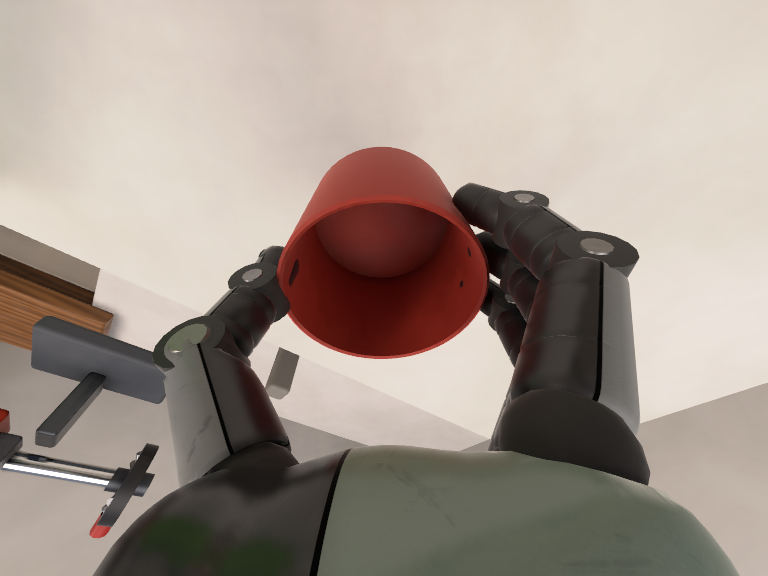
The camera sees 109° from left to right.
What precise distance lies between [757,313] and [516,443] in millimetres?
650

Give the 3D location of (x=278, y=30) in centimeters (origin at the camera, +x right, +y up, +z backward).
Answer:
(-8.1, 19.7, -21.3)

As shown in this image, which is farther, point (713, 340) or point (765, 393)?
point (765, 393)

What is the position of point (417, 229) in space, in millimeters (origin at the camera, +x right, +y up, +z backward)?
(21, 37, -173)

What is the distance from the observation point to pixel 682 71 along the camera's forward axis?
22.9 cm

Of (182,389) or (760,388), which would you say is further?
(760,388)

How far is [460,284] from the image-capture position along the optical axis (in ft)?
0.47

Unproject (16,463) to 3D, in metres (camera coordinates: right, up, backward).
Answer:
(-0.419, -0.200, -0.316)

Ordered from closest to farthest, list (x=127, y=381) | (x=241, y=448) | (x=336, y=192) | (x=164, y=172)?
(x=241, y=448), (x=336, y=192), (x=164, y=172), (x=127, y=381)

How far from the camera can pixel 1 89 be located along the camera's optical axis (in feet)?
0.77

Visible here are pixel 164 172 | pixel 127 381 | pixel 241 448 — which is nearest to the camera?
pixel 241 448

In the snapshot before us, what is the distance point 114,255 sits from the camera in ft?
1.12

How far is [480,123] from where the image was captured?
0.25 meters

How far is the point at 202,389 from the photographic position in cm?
7.1

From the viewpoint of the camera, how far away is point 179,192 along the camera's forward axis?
292 millimetres

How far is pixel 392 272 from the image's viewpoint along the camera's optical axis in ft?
0.64

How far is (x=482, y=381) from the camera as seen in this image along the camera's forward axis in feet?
1.72

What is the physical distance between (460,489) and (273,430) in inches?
2.04

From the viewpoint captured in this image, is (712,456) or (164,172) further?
(712,456)

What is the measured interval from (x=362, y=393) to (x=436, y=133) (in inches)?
45.84

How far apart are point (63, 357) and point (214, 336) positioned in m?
0.46

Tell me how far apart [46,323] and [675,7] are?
67.5 centimetres

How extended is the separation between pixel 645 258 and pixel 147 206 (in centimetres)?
59.0
